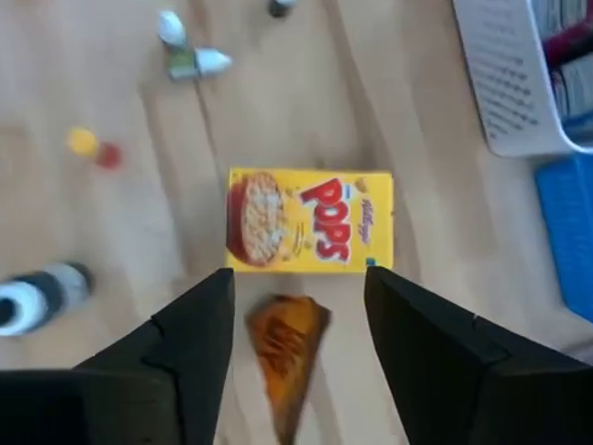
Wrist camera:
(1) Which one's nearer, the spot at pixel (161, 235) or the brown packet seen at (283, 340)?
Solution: The brown packet seen at (283, 340).
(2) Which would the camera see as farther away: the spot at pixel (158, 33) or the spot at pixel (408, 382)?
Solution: The spot at pixel (158, 33).
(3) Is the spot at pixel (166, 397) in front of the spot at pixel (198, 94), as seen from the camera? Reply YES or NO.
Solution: YES.
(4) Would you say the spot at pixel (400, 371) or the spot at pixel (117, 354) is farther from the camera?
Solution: The spot at pixel (400, 371).
